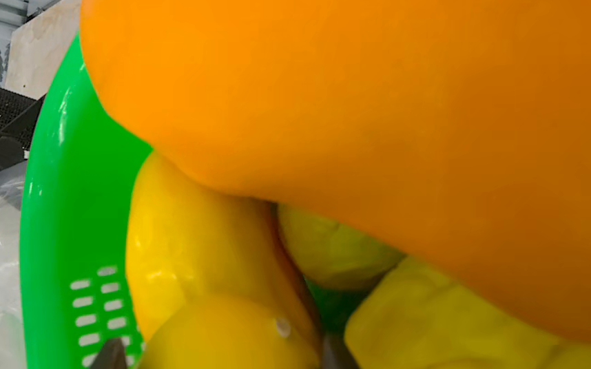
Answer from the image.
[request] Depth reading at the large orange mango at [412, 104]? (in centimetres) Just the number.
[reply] 8.1
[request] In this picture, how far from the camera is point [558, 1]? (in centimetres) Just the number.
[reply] 7.3
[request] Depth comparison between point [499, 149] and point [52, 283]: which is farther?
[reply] point [52, 283]
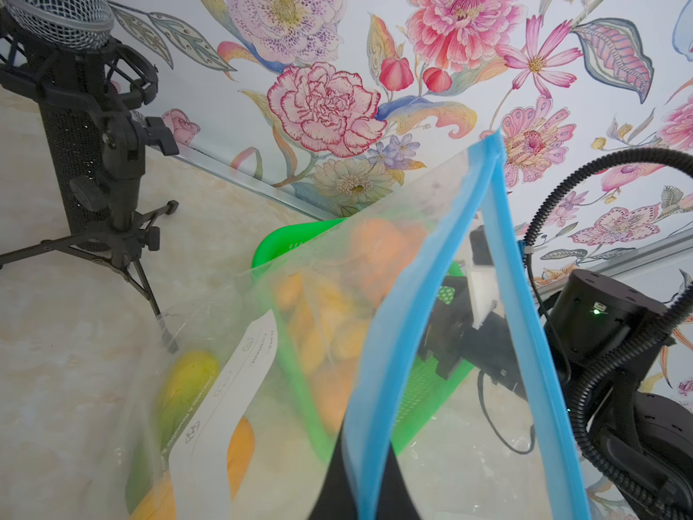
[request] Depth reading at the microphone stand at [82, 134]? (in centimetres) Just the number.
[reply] 22.9
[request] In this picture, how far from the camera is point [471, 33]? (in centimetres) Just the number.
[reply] 31.4
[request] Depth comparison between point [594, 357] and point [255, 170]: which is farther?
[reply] point [255, 170]
